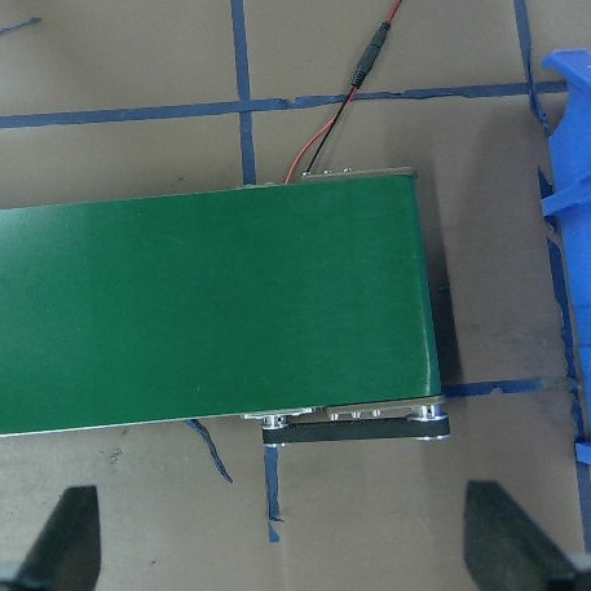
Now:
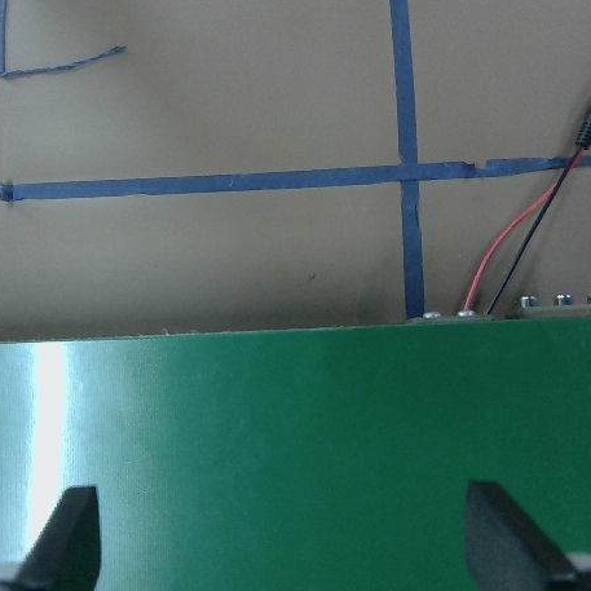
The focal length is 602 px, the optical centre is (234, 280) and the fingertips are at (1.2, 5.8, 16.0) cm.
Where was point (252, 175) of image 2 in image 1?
[137, 109]
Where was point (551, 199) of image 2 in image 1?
[335, 121]
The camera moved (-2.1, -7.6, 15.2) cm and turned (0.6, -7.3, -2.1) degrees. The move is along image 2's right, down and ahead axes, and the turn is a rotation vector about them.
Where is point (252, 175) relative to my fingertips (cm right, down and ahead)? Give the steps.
Same point in image 1: (137, 109)
Lens distortion: small
With the camera's turn undone = (137, 109) rotated by (-0.6, 7.3, 2.1) degrees = (221, 116)
Disparity in y = 116 − 175 = -59 px
Pixels from centre = 116 − 280 = -164 px
Depth = (focal length × move down − pixels from centre × move ahead) / disparity = (602 × (-7.6) − (-164) × 15.2) / (-59) = (-4575.2 − (-2492.8)) / (-59) = -2082.4 / (-59) = 35.3 cm
Right of the camera = (x − centre x) × depth / focal length = (252 − 234) × 35.3 / 602 = 1.1 cm
Down from the camera = (y − centre y) × depth / focal length = (175 − 280) × 35.3 / 602 = -6.2 cm
From the fingertips = (right, down, depth) − fingertips = (1.1, -6.2, 35.3) − (1.2, 5.8, 16.0) = (-0.1, -12.0, 19.3) cm
Is that point where the fingertips would close? no
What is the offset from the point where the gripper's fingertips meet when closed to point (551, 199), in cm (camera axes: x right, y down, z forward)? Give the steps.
Same point in image 1: (335, 121)
Lens distortion: small
With the camera's turn undone = (335, 121) rotated by (-0.6, 7.3, 2.1) degrees = (422, 128)
Disparity in x = 422 − 551 = -129 px
Pixels from centre = 422 − 234 = 188 px
Depth = (focal length × move right − pixels from centre × move ahead) / disparity = (602 × (-2.1) − 188 × 15.2) / (-129) = (-1264.2 − 2857.6) / (-129) = -4121.8 / (-129) = 32.0 cm
Right of the camera = (x − centre x) × depth / focal length = (551 − 234) × 32.0 / 602 = 16.9 cm
Down from the camera = (y − centre y) × depth / focal length = (199 − 280) × 32.0 / 602 = -4.3 cm
From the fingertips = (right, down, depth) − fingertips = (16.9, -4.3, 32.0) − (1.2, 5.8, 16.0) = (15.7, -10.1, 16.0) cm
Is that point where the fingertips would close? no
